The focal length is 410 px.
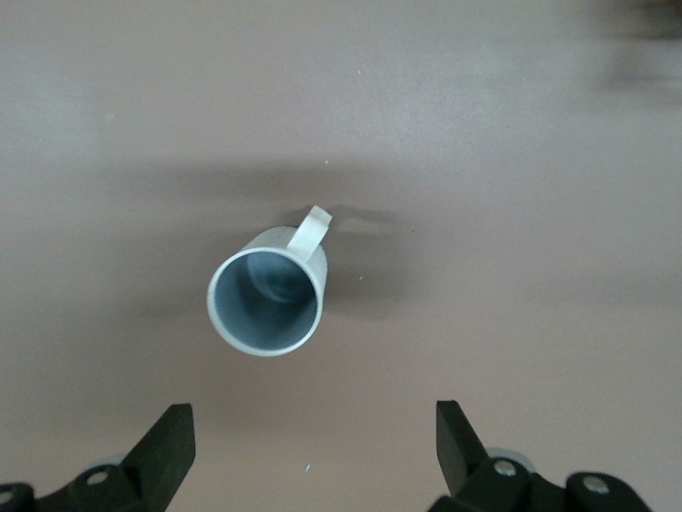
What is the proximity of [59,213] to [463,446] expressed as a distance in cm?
41.3

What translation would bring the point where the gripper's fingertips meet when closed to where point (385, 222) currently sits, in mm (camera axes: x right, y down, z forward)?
(48, -91, 208)

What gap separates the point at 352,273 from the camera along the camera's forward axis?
38.7 centimetres

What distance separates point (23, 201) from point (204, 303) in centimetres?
19.1

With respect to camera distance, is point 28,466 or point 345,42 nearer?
point 345,42

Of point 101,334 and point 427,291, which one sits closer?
point 427,291

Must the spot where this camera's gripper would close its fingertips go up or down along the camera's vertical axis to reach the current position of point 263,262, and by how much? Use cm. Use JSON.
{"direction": "up", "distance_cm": 5.5}

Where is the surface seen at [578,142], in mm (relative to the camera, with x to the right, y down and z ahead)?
(198, -97, 346)

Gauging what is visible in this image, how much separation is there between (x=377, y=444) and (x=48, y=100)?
453 mm

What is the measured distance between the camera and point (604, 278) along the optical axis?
14.83 inches

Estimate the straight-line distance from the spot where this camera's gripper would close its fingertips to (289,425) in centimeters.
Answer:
29.9

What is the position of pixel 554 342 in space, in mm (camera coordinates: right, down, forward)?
(204, 82, 396)

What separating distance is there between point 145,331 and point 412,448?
30.3 cm

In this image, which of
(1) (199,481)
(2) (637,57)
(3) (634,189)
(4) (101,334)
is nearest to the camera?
(2) (637,57)

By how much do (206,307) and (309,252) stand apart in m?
0.149

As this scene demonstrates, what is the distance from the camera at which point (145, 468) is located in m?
0.114

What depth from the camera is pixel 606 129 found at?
34.2 cm

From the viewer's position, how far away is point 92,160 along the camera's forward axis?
368 millimetres

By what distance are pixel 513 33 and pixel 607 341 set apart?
0.963 feet

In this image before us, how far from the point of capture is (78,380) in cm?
43.2

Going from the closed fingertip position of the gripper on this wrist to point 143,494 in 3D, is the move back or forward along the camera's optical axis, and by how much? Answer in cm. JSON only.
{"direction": "back", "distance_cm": 5.1}

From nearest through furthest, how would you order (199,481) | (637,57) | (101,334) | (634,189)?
(637,57)
(634,189)
(101,334)
(199,481)

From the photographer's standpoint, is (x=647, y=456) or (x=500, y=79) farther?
(x=647, y=456)

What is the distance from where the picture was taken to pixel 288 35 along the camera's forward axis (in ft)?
1.094

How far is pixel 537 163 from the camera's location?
1.154 ft

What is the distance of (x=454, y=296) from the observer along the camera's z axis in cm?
38.8

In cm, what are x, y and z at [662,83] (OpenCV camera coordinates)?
(25.7, -14.0, 33.0)
